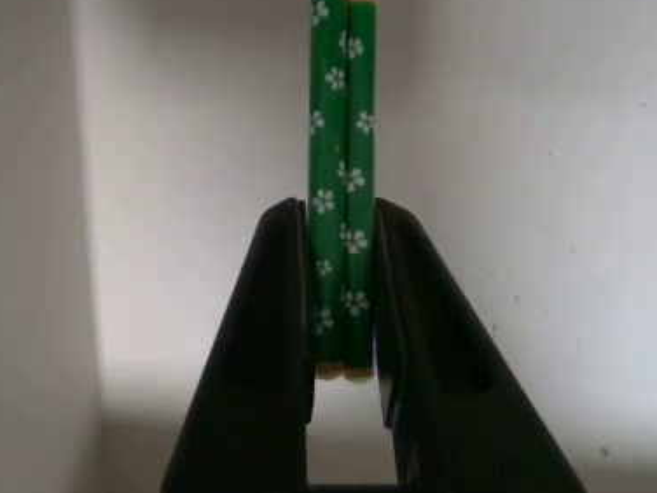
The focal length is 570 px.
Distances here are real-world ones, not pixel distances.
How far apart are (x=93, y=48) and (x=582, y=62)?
0.155 m

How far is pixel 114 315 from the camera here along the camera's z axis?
21.5cm

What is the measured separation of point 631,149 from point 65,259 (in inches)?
7.57

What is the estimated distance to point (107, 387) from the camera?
0.228 metres

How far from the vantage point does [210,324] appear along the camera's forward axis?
8.45 inches

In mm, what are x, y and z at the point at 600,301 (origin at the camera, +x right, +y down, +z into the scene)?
(96, 19, 209)

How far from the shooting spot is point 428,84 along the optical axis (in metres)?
0.183

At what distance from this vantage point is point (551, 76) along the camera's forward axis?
0.184 meters

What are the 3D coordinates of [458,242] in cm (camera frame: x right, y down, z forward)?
(4.5, -0.2, 20.2)

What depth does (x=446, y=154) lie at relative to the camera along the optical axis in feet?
0.628

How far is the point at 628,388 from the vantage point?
221 millimetres

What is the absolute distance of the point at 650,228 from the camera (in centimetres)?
20.0

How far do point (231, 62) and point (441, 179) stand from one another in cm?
7.9

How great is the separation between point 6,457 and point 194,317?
7.6cm

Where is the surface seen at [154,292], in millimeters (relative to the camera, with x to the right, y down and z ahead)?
(-66, 17, 211)

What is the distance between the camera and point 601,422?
0.744 ft

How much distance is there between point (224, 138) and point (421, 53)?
6.9 centimetres

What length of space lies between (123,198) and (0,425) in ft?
0.266
